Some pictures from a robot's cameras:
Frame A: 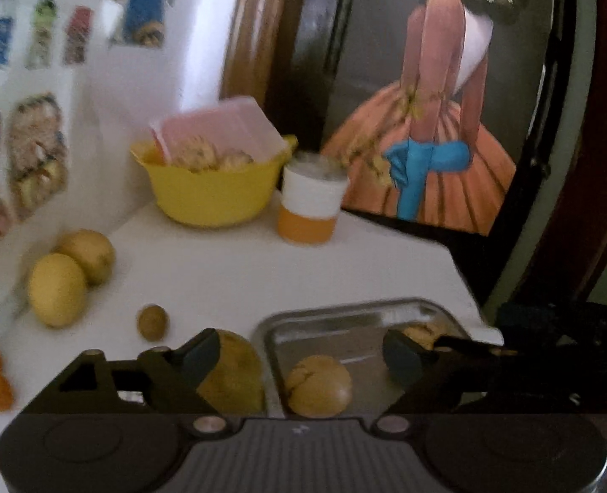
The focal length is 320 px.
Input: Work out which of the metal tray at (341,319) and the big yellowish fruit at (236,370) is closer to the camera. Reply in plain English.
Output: Of the metal tray at (341,319) and the big yellowish fruit at (236,370), the one in front from the camera's view is the big yellowish fruit.
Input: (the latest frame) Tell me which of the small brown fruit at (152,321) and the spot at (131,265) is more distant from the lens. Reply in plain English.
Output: Comparing the spot at (131,265) and the small brown fruit at (152,321), the more distant object is the spot at (131,265).
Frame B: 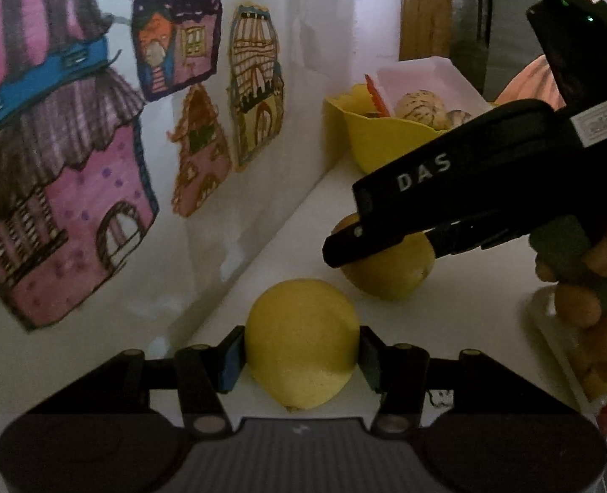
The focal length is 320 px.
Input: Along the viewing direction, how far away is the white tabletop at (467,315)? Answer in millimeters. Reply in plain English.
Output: The white tabletop at (467,315) has a depth from the camera of 197 mm.
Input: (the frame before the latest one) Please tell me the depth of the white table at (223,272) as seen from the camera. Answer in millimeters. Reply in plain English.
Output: Relative to the camera, the white table at (223,272) sits at a depth of 327 mm.
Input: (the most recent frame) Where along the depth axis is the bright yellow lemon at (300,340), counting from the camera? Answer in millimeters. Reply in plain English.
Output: From the lens, the bright yellow lemon at (300,340) is about 117 mm away.
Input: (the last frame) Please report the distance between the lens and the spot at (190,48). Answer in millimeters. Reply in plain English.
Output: The spot at (190,48) lies at roughly 106 mm from the camera.
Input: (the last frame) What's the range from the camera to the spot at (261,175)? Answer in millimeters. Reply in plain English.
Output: In camera coordinates, the spot at (261,175) has a depth of 211 mm.
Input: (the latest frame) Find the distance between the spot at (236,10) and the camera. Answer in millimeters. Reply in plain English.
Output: Looking through the camera, the spot at (236,10) is about 130 mm away.
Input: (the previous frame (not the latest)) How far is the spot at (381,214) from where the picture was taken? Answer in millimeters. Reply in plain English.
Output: Looking through the camera, the spot at (381,214) is about 818 mm away.
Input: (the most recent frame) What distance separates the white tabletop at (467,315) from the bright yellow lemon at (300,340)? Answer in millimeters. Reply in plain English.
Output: The vector from the white tabletop at (467,315) to the bright yellow lemon at (300,340) has a length of 143 mm.
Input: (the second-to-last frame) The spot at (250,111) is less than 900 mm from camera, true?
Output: yes
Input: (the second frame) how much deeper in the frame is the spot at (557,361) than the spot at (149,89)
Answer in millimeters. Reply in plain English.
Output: The offset in depth of the spot at (557,361) relative to the spot at (149,89) is 62 mm.
